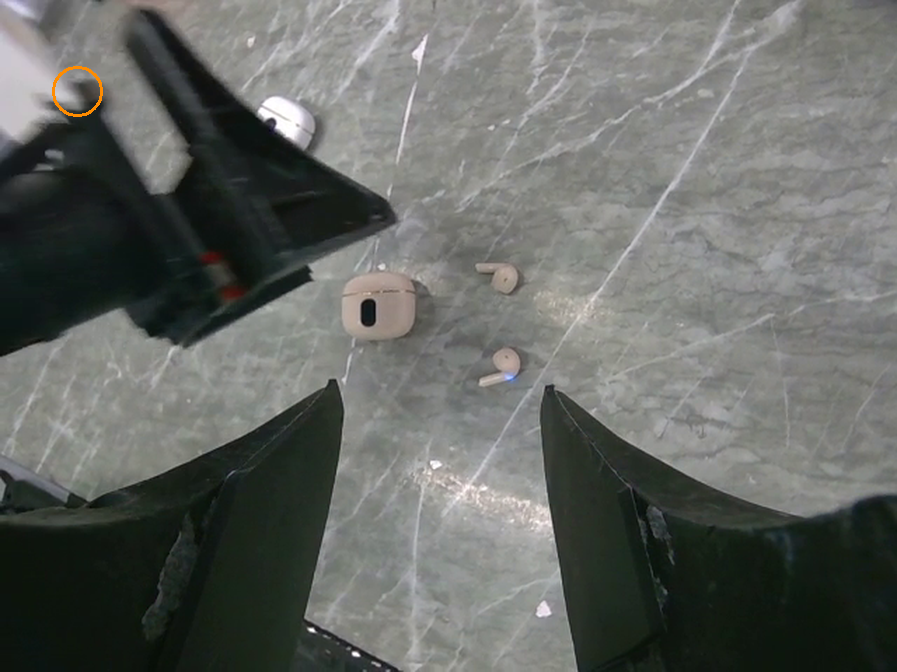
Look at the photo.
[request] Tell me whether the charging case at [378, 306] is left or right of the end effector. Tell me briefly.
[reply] The charging case at [378, 306] is positioned to the gripper's left.
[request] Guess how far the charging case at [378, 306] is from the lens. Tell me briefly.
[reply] Relative to the camera, the charging case at [378, 306] sits at a depth of 36.3 centimetres.
